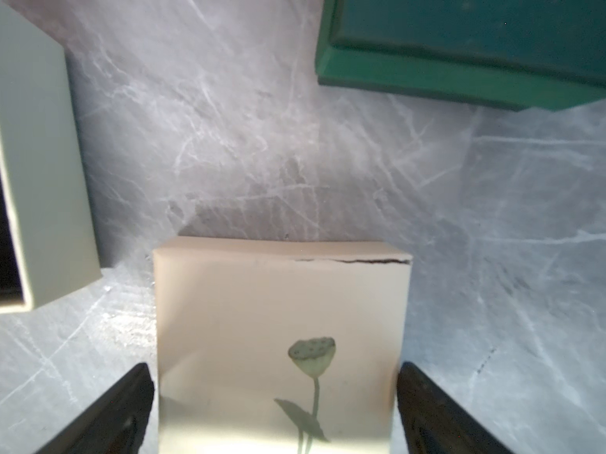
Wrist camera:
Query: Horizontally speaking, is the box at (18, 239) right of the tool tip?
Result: No.
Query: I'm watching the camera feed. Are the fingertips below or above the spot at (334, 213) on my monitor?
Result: Below.
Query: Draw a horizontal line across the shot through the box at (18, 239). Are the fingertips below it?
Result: Yes.
